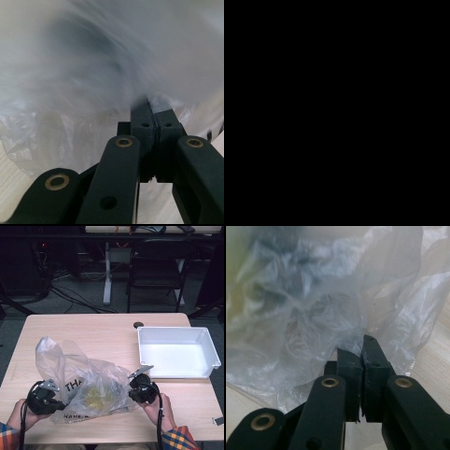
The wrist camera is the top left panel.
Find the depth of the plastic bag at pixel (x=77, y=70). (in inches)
5.5 inches
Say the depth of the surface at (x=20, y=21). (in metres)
0.133 metres
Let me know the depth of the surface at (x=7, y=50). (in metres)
0.134 metres
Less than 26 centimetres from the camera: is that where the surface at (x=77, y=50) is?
yes
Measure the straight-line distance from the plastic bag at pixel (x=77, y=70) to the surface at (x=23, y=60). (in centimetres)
3.4 centimetres
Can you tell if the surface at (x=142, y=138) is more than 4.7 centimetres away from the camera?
yes
